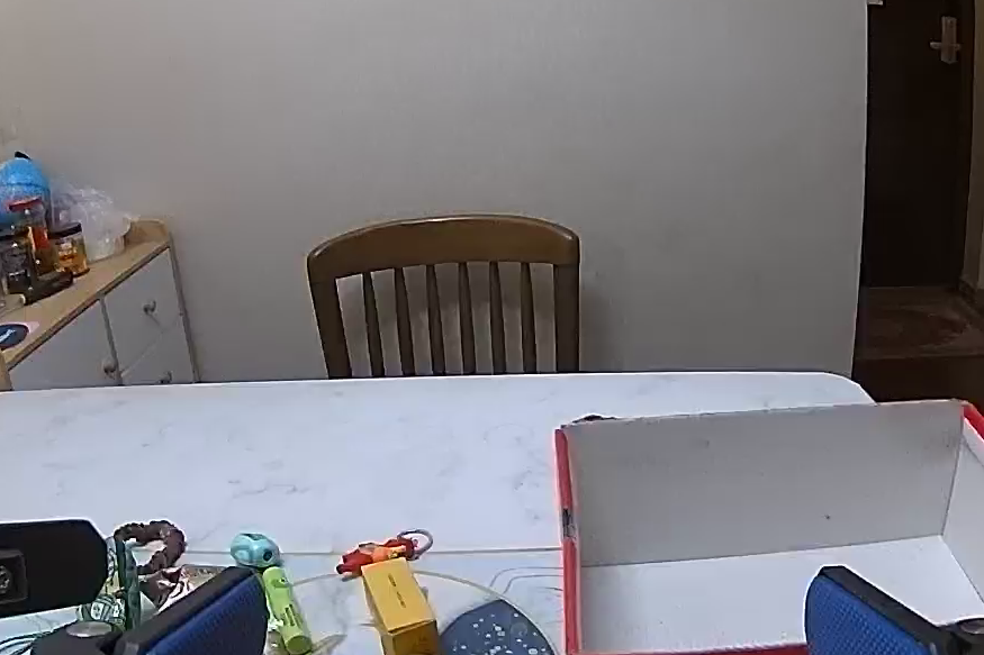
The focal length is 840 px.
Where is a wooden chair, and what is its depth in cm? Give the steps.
Location: (449, 247)
Edge pixels: (310, 298), (579, 293)
Size in the image = √((579 − 310)² + (298 − 293)²) = 269 px
Real size ≈ 44.6 cm
Distance from the camera = focal length × real size / size in the image = 840 × 44.6 / 269 = 139.3 cm
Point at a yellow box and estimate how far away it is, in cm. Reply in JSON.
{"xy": [400, 615], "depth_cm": 48.0}
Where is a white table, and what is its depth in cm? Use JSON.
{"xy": [232, 446], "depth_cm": 74.9}
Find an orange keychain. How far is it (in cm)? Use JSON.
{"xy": [384, 553], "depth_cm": 56.6}
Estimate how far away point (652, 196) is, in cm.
146.1
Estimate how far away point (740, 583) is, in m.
0.531
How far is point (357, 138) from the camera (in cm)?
140.6
